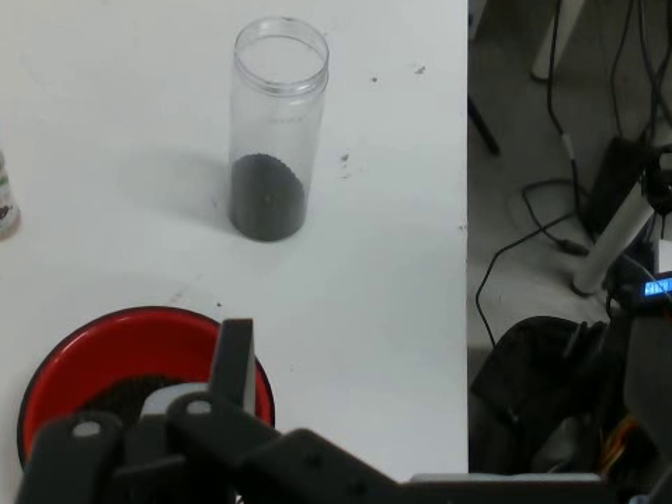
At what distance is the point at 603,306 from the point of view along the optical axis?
132.7 centimetres

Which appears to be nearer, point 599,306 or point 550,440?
point 550,440

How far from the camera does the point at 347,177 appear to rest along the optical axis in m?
0.716

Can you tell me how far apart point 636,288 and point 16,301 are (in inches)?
26.97

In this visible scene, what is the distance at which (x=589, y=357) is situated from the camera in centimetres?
103.2

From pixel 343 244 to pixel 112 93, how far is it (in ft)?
0.808

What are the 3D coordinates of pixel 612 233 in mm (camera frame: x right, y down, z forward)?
(386, -26, 1210)

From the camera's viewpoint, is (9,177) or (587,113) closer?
(9,177)

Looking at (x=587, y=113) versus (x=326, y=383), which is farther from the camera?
(x=587, y=113)

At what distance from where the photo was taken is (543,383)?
1.083 metres

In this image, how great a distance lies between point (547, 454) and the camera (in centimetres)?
101.7

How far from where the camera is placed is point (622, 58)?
63.10 inches

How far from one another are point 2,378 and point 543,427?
673 millimetres

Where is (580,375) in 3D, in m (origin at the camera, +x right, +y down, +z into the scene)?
(0.296, 0.150, 1.051)

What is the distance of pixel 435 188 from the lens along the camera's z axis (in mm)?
720

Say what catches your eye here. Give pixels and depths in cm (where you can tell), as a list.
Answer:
- bowl (121, 348): 56.8 cm
- clear jar (275, 138)

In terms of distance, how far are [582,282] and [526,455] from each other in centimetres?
36.1

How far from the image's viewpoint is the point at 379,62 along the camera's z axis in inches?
31.12
